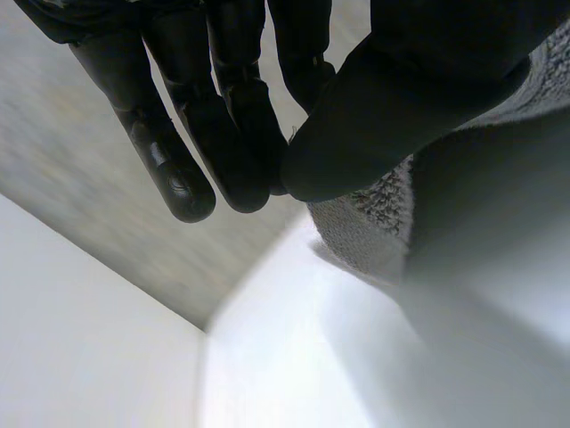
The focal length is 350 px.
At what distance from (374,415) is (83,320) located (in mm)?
398

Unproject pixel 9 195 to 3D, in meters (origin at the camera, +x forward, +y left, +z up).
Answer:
(0.557, 0.445, 0.034)

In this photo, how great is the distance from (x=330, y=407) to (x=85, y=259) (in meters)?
0.478

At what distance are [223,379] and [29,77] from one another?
0.532 m

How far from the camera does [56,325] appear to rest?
1.391ft

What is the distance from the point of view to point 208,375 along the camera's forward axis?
1.666 feet

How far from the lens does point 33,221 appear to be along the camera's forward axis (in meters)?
0.553

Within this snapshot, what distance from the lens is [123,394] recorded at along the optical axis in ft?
1.324

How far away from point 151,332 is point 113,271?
13.7 cm

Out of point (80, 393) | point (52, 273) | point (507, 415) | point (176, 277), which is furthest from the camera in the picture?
point (176, 277)

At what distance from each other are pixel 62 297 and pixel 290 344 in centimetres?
32.1

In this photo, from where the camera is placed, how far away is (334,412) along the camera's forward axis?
0.875 ft

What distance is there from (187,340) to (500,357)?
0.503 meters

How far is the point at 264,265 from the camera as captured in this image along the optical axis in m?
0.628

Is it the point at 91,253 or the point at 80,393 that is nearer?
the point at 80,393

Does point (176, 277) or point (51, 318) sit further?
point (176, 277)

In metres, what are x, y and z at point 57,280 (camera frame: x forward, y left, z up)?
(0.488, 0.321, -0.089)

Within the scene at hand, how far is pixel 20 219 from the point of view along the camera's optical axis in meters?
0.536

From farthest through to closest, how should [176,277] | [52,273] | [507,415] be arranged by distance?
[176,277], [52,273], [507,415]

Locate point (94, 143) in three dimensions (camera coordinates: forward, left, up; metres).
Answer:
(0.563, 0.310, 0.120)

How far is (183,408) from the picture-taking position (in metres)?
0.448

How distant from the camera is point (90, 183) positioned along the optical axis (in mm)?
574

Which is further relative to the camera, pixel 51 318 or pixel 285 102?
pixel 285 102
